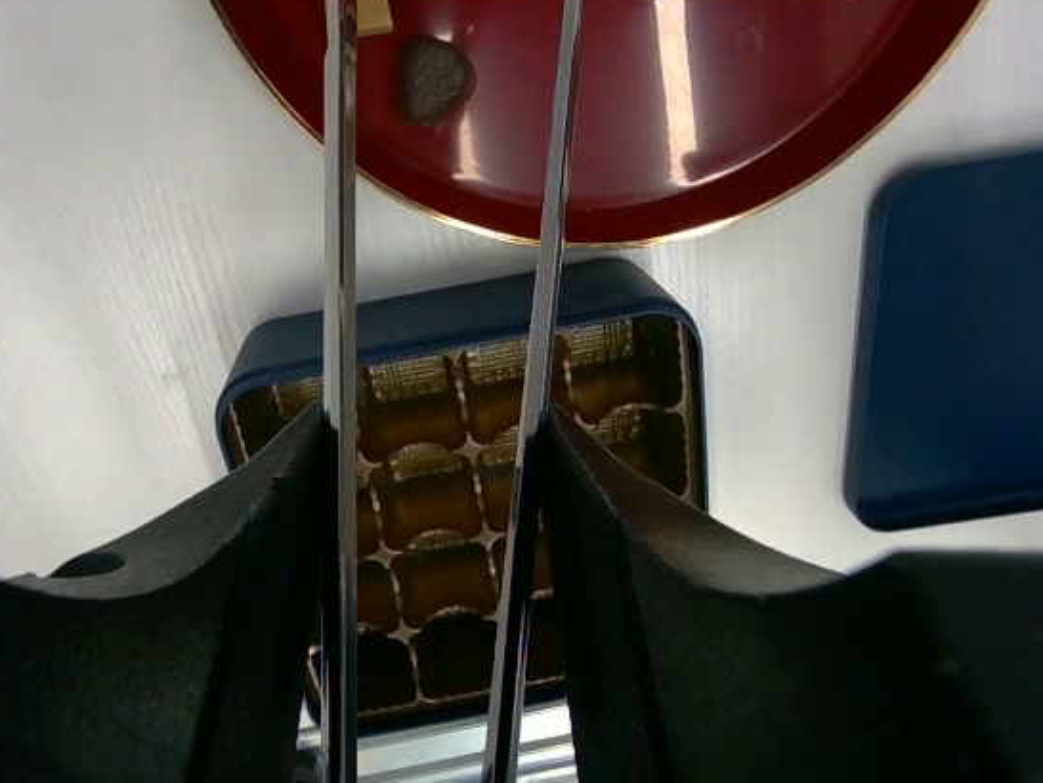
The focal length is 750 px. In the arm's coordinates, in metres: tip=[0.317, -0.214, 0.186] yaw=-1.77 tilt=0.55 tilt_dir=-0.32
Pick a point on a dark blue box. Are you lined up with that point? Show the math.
Dark blue box: pixel (411, 316)
Going straight down, the gripper lands at: (406, 236)
Gap right in the image ≈ 0.001 m
Gap up in the image ≈ -0.026 m
Image right, in the arm's axes = (cos(yaw), sin(yaw)) = (cos(-1.77), sin(-1.77)) = (-0.198, -0.980)
Image up, in the arm's axes = (-sin(yaw), cos(yaw)) = (0.980, -0.198)
Move = gap right × image right + gap up × image up = 0.001 × (-0.198, -0.980) + (-0.026) × (0.980, -0.198) = (-0.026, 0.004) m
New position = tip + move = (0.317, -0.214) + (-0.026, 0.004) = (0.291, -0.210) m
Length of the move = √((-0.026)² + 0.004²) = 0.026 m
Lined up (within 0.02 m)? 0.026 ≥ 0.02, so no
